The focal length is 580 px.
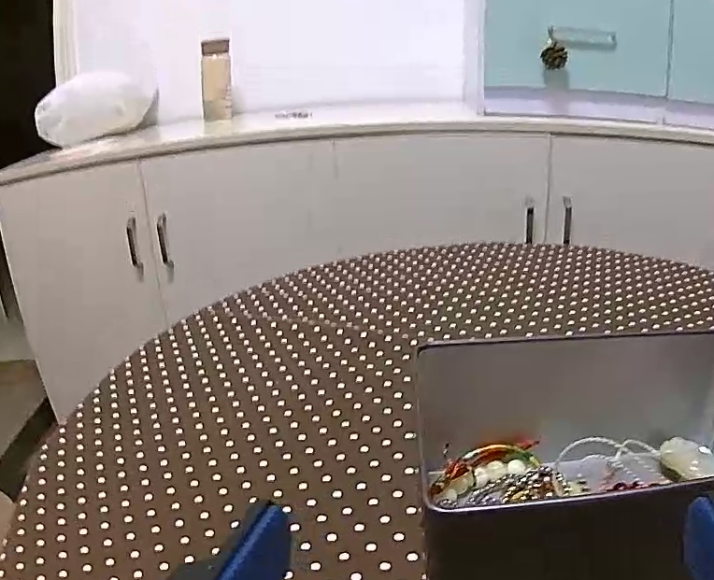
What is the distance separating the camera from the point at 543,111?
1013 millimetres

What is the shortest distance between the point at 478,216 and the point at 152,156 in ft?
1.985

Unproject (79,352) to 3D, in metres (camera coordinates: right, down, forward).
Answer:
(-0.628, 0.120, 1.185)

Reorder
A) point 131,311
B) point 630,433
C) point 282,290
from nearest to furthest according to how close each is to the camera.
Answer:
point 630,433
point 282,290
point 131,311

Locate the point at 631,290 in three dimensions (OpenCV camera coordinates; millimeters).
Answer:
(207, -2, 406)

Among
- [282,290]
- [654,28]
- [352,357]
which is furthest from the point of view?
[654,28]

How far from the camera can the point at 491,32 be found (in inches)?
37.82

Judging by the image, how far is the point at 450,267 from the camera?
471 millimetres

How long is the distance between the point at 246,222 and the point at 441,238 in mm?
354

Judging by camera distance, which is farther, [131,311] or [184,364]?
[131,311]

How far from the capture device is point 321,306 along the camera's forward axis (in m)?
0.421

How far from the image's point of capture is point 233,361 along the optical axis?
0.357 meters

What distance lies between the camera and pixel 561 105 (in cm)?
100.2

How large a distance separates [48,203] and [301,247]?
0.546 metres

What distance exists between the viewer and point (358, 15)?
1.302 metres

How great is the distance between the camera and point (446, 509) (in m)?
0.136

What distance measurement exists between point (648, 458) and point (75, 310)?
3.865 feet

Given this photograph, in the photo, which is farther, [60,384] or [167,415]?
[60,384]

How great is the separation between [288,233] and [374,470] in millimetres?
820

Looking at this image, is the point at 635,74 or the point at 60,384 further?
the point at 60,384

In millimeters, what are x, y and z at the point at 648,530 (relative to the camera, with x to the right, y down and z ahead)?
(79, 67, 136)

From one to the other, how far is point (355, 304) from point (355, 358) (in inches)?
3.16

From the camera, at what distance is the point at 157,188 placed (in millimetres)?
1028
